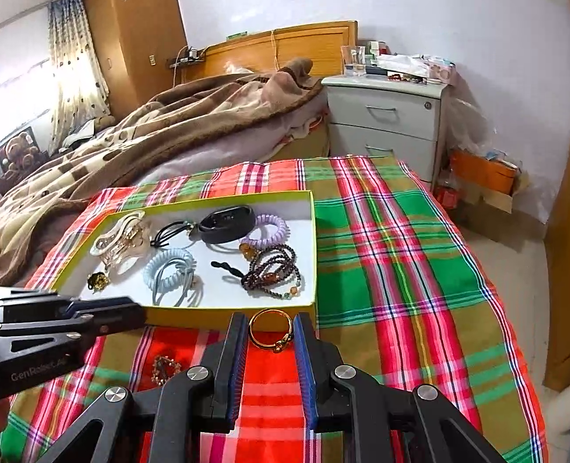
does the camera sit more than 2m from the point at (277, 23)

No

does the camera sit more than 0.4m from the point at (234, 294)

No

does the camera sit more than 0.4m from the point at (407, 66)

Yes

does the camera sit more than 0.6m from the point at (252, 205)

No

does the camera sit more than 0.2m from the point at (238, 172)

Yes

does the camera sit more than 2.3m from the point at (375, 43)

No

